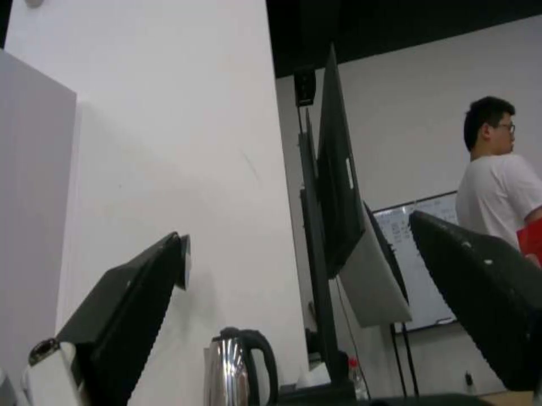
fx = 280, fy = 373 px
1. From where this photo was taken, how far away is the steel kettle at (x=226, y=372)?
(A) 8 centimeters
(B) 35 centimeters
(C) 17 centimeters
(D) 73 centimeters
D
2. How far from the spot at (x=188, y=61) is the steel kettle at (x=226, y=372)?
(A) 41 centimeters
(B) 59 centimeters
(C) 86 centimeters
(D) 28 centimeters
C
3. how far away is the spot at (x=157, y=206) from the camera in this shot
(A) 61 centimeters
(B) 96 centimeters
B
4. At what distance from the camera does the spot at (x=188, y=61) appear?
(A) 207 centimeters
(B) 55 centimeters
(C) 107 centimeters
C
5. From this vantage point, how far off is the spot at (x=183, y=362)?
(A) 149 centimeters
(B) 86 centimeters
B
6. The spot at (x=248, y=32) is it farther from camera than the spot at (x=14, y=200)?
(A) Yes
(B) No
A
